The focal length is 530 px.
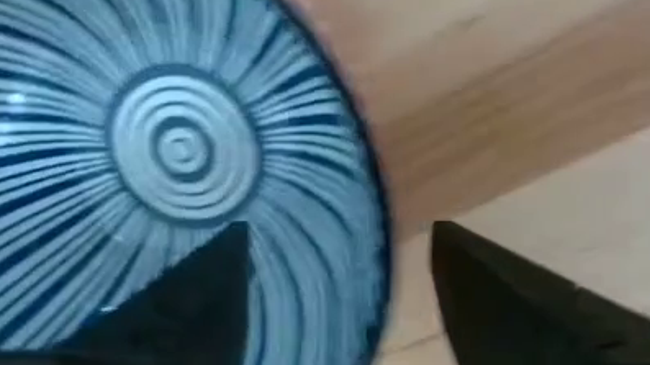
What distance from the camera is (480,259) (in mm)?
88

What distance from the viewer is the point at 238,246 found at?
0.306ft

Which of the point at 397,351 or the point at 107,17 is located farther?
the point at 397,351

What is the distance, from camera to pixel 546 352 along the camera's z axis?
70 mm

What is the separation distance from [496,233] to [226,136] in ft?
0.256

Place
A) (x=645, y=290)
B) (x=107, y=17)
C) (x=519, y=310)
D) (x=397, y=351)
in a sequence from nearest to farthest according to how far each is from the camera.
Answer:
(x=519, y=310) → (x=107, y=17) → (x=645, y=290) → (x=397, y=351)

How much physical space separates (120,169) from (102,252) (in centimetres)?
2.4

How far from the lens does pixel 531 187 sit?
0.143 metres

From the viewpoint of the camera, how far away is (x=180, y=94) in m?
0.133

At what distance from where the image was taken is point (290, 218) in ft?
0.455

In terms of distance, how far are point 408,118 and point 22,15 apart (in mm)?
102

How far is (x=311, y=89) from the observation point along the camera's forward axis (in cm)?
12.9

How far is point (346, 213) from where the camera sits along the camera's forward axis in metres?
0.135

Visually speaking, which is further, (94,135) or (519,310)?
(94,135)

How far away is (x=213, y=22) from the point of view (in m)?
0.125

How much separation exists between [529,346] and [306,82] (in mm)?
79

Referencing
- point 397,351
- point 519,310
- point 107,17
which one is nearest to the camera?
point 519,310

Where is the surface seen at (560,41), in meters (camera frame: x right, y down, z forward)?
(0.056, -0.034, 0.128)

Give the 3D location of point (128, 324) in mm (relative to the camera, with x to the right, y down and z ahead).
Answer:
(-24, 17, 63)

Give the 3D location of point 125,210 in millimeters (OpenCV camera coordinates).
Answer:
(-55, 8, 144)

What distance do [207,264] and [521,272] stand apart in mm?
48

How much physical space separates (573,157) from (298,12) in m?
0.079

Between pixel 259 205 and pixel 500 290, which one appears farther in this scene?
pixel 259 205
